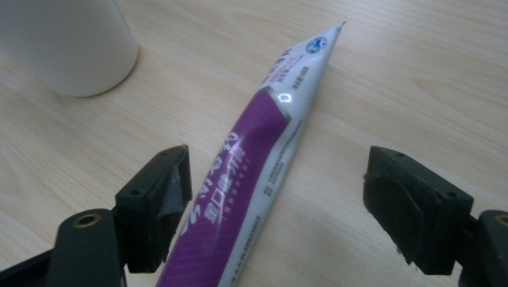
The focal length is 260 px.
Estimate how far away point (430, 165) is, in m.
0.14
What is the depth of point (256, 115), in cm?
13.2
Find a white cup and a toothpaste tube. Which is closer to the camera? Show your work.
White cup: pixel (66, 37), depth ~ 14.0 cm
Toothpaste tube: pixel (237, 194), depth ~ 11.9 cm
Comparison: 11.9 < 14.0
Closer: toothpaste tube
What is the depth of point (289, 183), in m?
0.15
